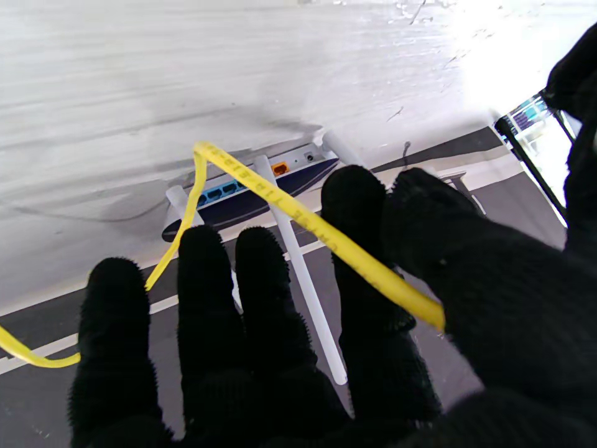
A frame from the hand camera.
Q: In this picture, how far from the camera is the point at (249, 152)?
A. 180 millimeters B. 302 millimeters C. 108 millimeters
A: B
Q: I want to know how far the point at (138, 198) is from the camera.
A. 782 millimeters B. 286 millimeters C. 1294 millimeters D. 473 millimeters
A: B
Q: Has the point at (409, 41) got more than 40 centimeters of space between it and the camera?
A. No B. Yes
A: A
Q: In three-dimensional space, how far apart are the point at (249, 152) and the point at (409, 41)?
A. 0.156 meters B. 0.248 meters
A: A
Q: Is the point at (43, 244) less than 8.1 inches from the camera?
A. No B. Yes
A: A
